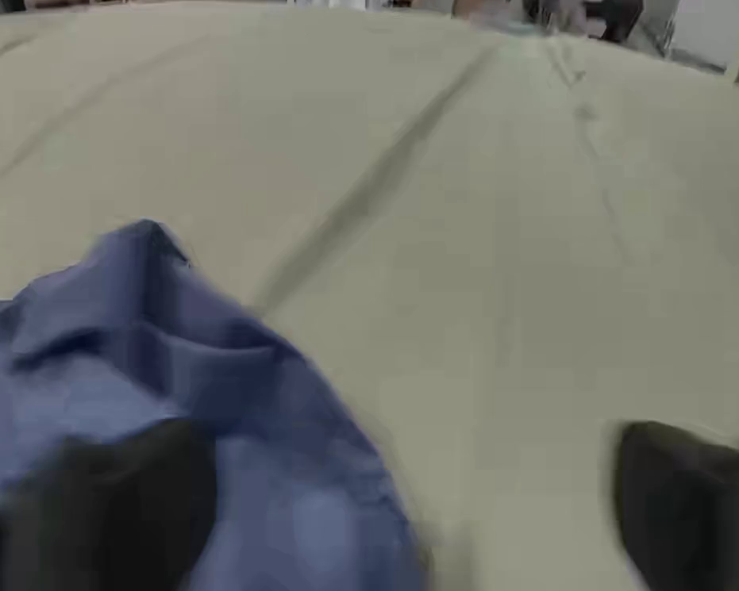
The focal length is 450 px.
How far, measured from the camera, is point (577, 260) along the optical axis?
10.28 inches

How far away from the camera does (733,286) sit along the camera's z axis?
24.7 centimetres

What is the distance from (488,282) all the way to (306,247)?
0.106 metres

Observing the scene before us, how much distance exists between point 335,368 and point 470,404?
64 mm

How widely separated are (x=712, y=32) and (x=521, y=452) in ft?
9.752

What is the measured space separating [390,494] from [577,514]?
7.9cm

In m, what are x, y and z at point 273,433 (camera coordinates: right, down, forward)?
(-0.045, 0.065, 0.206)

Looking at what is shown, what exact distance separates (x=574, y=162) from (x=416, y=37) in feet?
1.024

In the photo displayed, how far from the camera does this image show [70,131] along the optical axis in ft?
1.101

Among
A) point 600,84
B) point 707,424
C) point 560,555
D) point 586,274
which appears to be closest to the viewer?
point 560,555

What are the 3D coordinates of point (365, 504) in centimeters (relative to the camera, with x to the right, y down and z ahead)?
(-0.3, 9.1, 18.6)

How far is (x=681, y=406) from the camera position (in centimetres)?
19.4

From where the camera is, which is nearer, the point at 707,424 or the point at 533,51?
the point at 707,424

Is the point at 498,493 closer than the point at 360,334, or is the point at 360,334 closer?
the point at 498,493

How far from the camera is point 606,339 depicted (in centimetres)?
22.2

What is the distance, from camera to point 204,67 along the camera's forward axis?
16.80 inches

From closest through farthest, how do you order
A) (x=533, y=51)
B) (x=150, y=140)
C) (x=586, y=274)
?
1. (x=586, y=274)
2. (x=150, y=140)
3. (x=533, y=51)

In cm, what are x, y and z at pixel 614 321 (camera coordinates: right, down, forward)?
(13.6, 1.9, 23.0)

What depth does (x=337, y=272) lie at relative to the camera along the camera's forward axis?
9.79 inches

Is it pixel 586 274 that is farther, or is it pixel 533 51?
pixel 533 51

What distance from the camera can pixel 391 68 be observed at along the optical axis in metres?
0.439

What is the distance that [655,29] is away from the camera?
84.92 inches

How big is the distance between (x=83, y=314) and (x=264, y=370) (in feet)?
0.352
